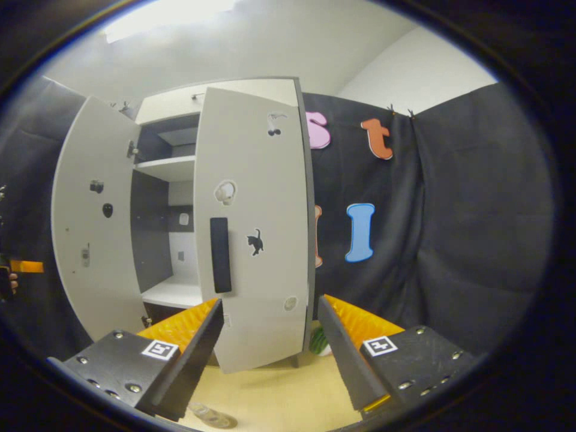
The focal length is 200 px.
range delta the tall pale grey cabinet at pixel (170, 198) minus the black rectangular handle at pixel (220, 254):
32.3cm
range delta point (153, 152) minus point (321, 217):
-35.6cm
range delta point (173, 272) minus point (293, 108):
20.4cm
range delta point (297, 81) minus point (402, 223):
-42.5cm
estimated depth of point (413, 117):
94.8cm
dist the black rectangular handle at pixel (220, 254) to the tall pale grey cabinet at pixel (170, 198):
49.7cm
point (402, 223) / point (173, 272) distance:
114.1cm
